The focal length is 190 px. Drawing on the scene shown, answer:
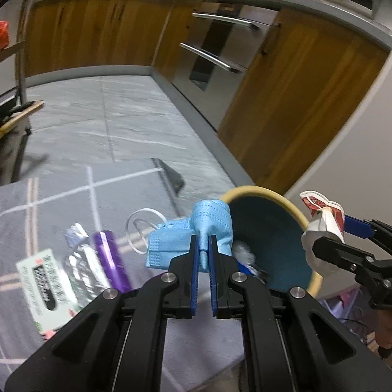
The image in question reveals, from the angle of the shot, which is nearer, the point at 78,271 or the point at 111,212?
the point at 78,271

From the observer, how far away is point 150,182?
334 millimetres

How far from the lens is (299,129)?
455 mm

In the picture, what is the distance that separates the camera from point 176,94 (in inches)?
40.24

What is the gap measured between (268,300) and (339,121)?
1.644 ft

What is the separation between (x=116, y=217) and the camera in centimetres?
27.3

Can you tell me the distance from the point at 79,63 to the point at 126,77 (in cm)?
43.2

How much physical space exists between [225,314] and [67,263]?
233mm

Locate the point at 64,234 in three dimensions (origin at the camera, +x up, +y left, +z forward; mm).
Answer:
(-56, 200, 226)

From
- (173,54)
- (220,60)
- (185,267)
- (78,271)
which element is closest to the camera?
(185,267)

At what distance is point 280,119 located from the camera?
0.500 meters

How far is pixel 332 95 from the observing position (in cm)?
33.5

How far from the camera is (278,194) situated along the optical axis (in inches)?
14.89

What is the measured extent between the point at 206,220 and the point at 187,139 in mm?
795

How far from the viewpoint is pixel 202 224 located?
125 mm

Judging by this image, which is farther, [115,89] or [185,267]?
[115,89]

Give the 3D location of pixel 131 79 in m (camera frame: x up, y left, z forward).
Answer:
(0.924, 0.524, 1.200)
